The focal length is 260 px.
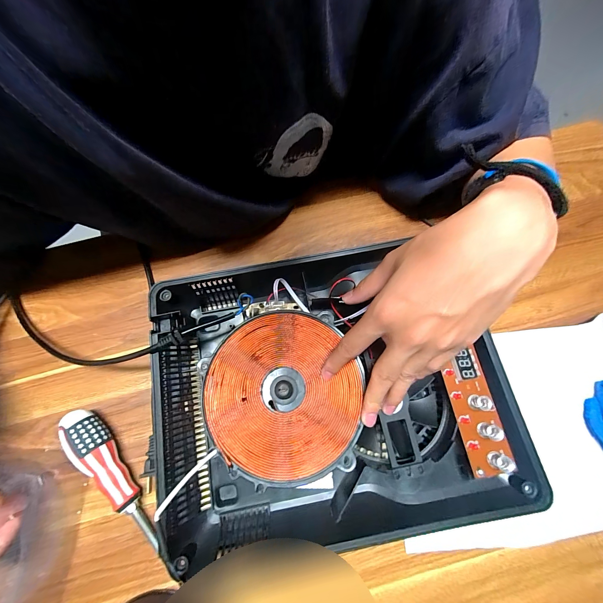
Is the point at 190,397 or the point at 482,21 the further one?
the point at 190,397

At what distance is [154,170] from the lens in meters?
0.220

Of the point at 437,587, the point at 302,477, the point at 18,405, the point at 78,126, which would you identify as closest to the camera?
the point at 78,126

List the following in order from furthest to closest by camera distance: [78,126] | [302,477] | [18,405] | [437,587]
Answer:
[18,405] → [437,587] → [302,477] → [78,126]

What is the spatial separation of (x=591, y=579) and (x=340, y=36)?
0.541 metres

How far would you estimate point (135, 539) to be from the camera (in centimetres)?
27.4

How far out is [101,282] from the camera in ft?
1.140

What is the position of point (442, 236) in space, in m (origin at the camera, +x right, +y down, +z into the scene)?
(0.093, -0.043, 0.173)

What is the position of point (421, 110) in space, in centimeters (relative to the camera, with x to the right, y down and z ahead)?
(11.4, -18.2, 25.0)

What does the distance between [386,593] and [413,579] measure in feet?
0.101

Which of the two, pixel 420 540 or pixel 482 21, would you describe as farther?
pixel 420 540

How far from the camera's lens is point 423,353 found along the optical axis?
0.199 metres

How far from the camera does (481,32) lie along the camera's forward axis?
0.642 ft

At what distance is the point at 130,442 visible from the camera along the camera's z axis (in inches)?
11.70

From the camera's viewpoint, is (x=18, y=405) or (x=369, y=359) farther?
(x=18, y=405)

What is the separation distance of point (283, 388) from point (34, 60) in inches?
10.71

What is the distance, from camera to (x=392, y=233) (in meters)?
0.362

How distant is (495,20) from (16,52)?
310 millimetres

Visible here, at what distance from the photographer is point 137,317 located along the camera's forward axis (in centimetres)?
33.3

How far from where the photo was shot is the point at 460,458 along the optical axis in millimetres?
261

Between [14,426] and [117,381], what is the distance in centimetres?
12.2

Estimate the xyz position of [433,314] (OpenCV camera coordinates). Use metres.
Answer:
(0.089, 0.009, 0.178)

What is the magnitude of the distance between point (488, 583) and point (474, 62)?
47.4 centimetres
